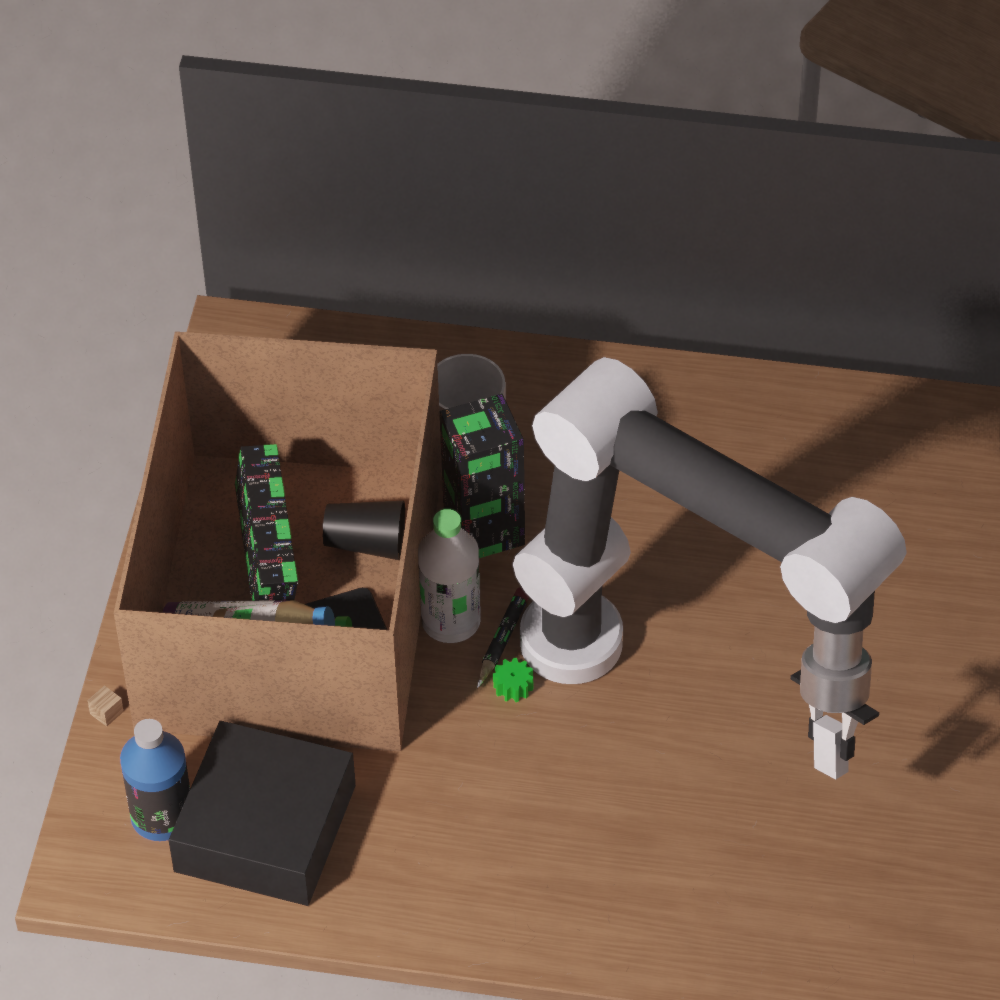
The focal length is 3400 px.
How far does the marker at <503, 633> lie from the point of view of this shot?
12.6 feet.
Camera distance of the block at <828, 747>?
11.8 feet.
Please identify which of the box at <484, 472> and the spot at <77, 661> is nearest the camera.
The box at <484, 472>.
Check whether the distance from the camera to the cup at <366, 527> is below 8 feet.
No.
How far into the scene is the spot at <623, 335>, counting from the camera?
13.9 feet.
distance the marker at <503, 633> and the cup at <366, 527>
0.7 feet.
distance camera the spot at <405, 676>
12.3 feet.
